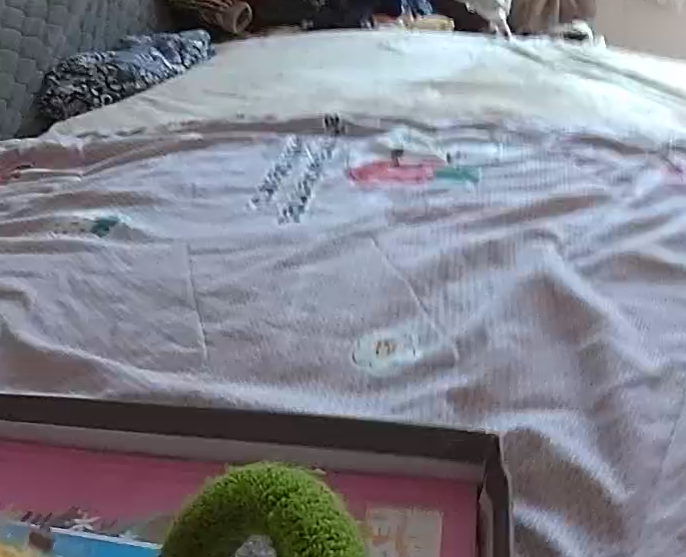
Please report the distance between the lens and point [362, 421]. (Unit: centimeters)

I'd say 24.8 cm.

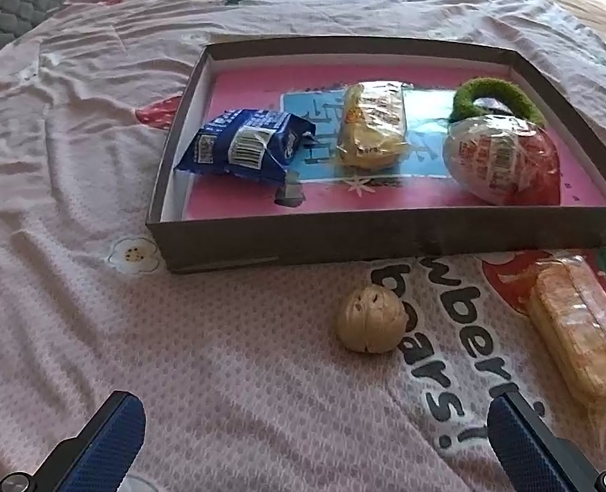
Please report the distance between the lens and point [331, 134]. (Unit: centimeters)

I'd say 28.6 cm.

